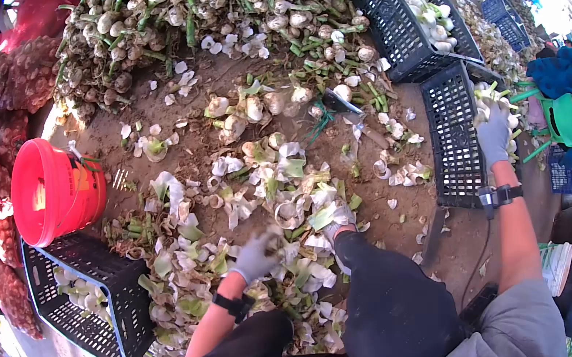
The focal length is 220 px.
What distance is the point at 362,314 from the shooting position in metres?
0.183

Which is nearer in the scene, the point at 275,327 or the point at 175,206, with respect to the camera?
the point at 275,327

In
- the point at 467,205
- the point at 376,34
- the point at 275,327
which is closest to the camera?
the point at 275,327

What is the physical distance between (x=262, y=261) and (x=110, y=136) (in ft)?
1.820

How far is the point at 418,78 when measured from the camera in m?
0.570

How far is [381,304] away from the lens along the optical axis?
17.4 cm

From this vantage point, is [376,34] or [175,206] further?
[376,34]

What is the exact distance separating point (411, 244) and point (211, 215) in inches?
23.20

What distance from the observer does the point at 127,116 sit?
49.6 centimetres

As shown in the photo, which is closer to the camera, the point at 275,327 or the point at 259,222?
the point at 275,327

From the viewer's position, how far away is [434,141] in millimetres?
590

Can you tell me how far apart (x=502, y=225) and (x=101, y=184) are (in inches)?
37.08

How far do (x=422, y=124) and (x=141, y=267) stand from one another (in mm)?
900

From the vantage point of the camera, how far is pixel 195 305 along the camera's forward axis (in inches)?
17.59

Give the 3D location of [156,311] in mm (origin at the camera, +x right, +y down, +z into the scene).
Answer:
(-331, 329, 421)

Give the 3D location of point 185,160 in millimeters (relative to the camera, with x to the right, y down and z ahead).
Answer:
(-254, -49, 527)

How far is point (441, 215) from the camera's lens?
1.897 ft

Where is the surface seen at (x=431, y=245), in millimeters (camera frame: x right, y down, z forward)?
(470, 209, 584)

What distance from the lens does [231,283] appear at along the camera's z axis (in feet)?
1.202

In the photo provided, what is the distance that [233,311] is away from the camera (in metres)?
0.366

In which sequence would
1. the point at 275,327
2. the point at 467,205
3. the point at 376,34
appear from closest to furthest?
the point at 275,327
the point at 467,205
the point at 376,34

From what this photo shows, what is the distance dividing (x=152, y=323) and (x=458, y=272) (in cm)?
103.1

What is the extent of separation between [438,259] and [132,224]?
940 mm
